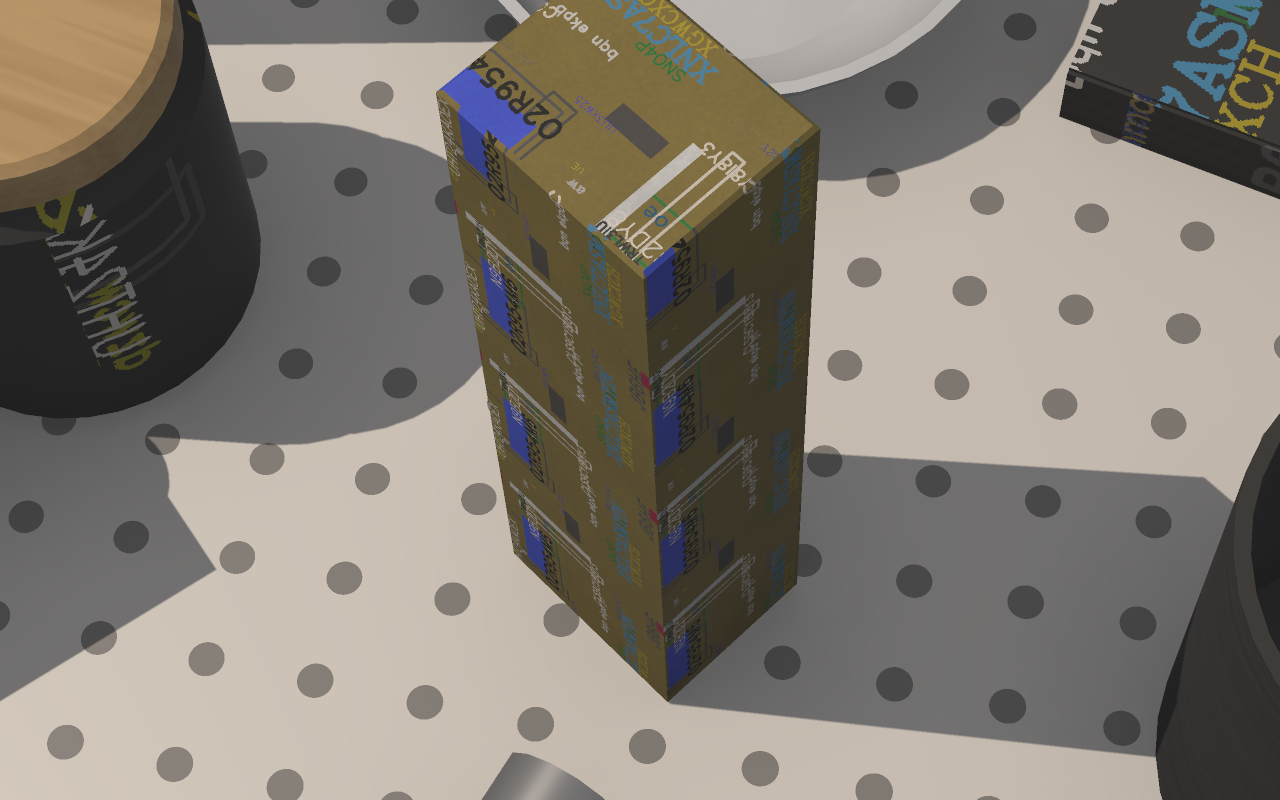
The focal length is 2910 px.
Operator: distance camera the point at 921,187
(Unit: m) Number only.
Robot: 0.644
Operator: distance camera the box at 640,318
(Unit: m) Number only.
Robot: 0.444
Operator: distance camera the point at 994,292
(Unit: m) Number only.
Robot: 0.632
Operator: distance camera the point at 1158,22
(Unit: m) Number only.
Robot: 0.640
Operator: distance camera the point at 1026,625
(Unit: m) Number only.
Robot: 0.598
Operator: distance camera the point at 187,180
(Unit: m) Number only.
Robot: 0.571
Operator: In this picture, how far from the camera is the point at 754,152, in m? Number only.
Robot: 0.440
